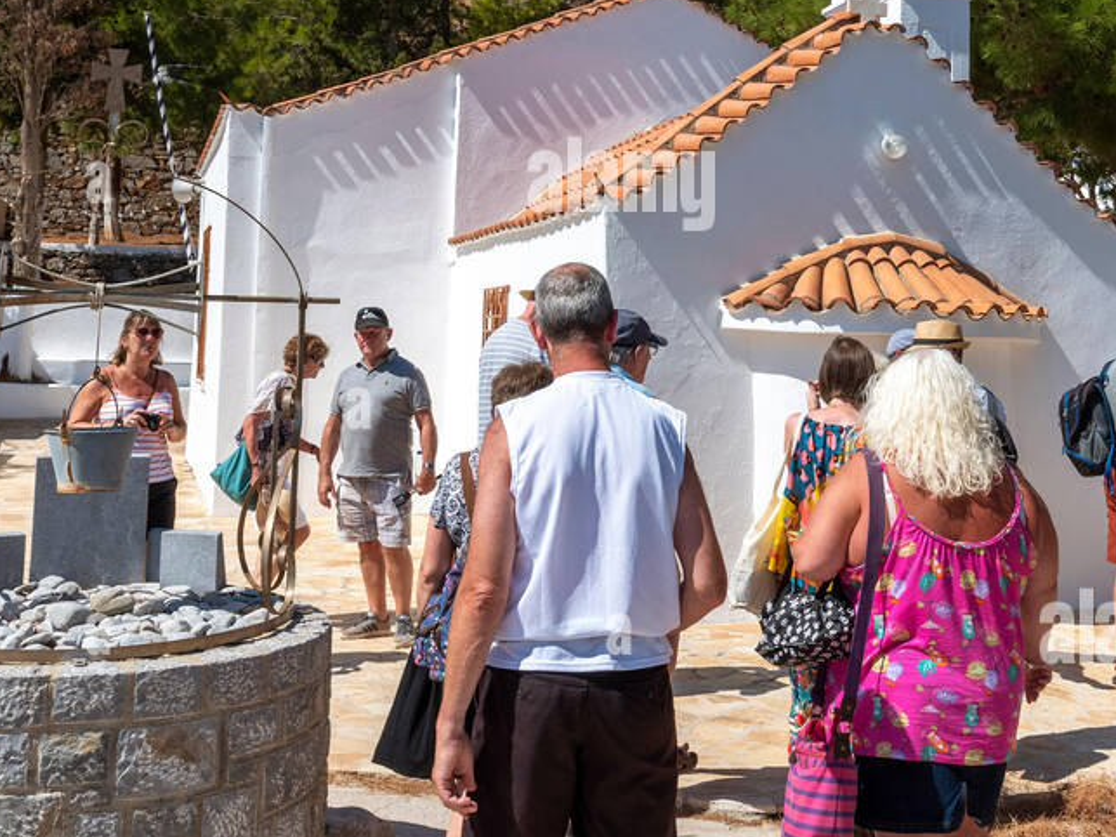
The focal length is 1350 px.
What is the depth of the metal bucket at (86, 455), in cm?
441.0
